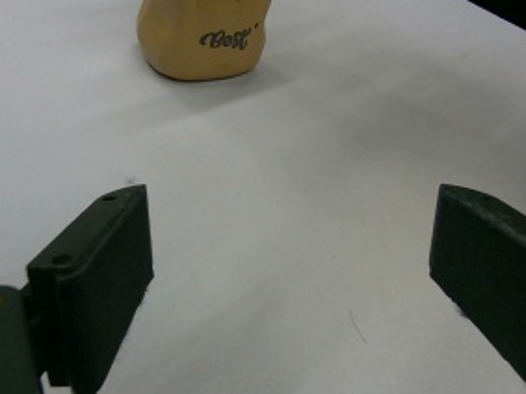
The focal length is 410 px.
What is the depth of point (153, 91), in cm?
24.8
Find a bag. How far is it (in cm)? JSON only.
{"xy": [207, 2], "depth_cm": 22.4}
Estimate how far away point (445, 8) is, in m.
0.48
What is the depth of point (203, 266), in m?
0.17
